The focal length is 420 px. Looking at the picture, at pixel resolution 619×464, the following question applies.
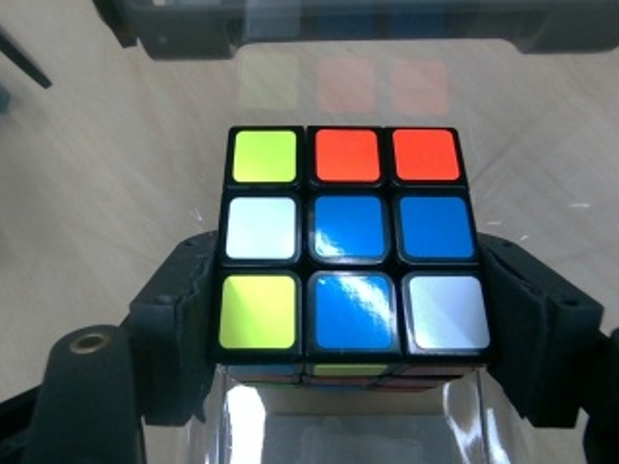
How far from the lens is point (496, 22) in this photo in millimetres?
76

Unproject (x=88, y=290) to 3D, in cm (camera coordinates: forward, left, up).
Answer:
(17.7, 9.4, -2.5)

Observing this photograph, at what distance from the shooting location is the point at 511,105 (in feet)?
0.624

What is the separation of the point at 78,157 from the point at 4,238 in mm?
48

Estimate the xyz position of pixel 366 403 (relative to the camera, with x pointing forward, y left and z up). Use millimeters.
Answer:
(163, -22, -66)

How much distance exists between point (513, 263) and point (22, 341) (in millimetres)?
188

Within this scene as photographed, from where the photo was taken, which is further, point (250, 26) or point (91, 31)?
point (91, 31)

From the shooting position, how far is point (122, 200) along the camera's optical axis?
18.5 cm

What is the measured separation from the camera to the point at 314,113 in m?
0.192

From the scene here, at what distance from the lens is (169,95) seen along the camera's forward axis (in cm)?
19.6

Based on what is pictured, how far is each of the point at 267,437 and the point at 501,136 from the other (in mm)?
161

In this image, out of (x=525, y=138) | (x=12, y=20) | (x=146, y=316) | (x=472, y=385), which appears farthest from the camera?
(x=12, y=20)

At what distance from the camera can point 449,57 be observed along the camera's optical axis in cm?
19.6

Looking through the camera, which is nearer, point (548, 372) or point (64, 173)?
point (548, 372)

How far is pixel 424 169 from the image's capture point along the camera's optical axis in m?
0.097

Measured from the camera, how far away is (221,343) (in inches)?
3.23

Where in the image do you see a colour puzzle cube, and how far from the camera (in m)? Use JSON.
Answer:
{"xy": [349, 238], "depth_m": 0.091}

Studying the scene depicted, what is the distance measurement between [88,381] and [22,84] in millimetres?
202
